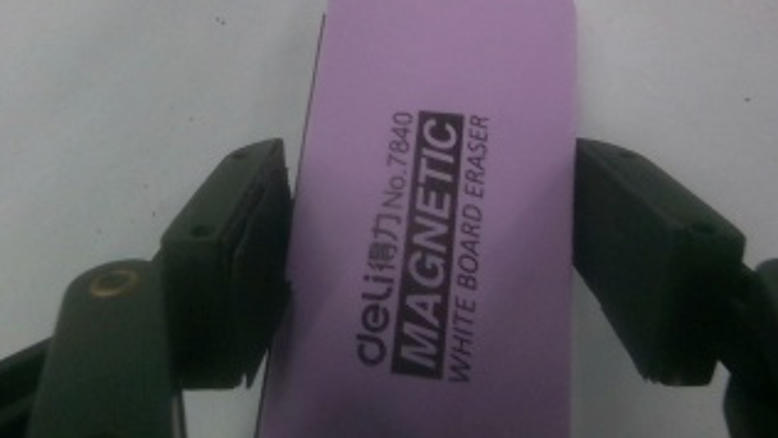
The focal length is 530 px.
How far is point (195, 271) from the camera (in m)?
0.066
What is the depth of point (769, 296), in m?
0.060
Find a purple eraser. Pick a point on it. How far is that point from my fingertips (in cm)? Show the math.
Where the fingertips would meet: at (425, 175), depth ≈ 11.2 cm
Purple eraser: at (422, 348), depth ≈ 8.1 cm
Forward = object depth - fingertip depth = 8.1 - 11.2 = -3.1 cm
Right of the fingertips ≈ -0.3 cm
Down from the fingertips ≈ 2.5 cm
Straight-line distance = √(forward² + right² + down²) = √((-3.1)² + (-0.3)² + 2.5²) = 4.0 cm
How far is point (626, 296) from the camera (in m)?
0.076
